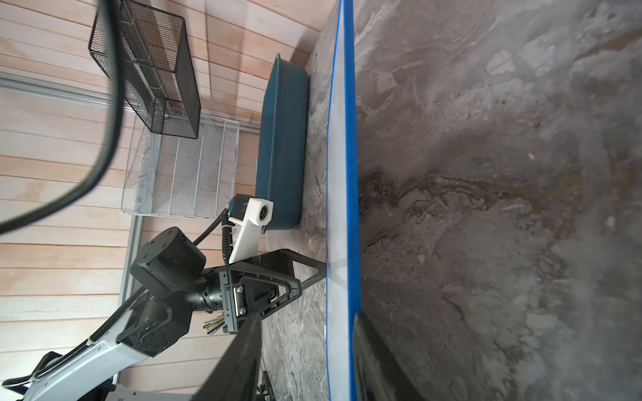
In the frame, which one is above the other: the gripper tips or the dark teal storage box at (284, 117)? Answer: The dark teal storage box at (284, 117).
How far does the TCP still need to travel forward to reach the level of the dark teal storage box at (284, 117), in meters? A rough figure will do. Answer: 0.40 m.
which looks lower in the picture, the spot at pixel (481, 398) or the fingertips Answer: The spot at pixel (481, 398).
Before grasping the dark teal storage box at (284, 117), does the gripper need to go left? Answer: Yes.
